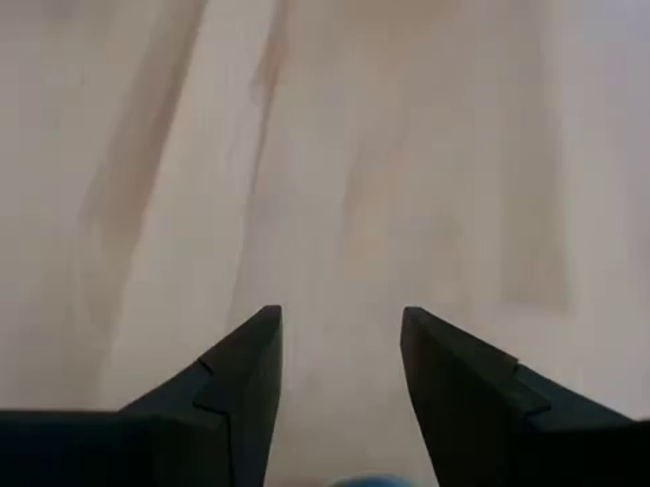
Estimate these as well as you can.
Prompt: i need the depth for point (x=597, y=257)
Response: 0.268 meters

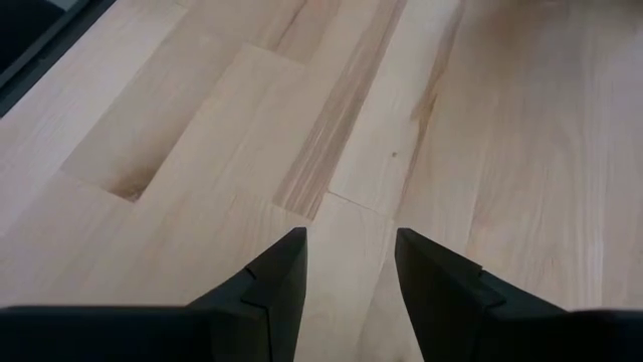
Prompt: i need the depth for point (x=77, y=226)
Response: 0.175 meters

